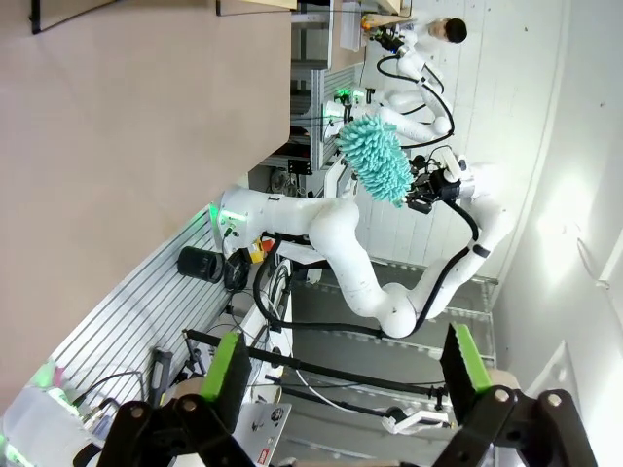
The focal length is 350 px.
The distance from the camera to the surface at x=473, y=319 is 352.8 cm.
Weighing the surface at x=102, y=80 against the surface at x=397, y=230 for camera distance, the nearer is the surface at x=102, y=80.
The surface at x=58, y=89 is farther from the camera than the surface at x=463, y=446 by 23.3 cm.
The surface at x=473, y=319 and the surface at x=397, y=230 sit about 131.3 cm from each other.
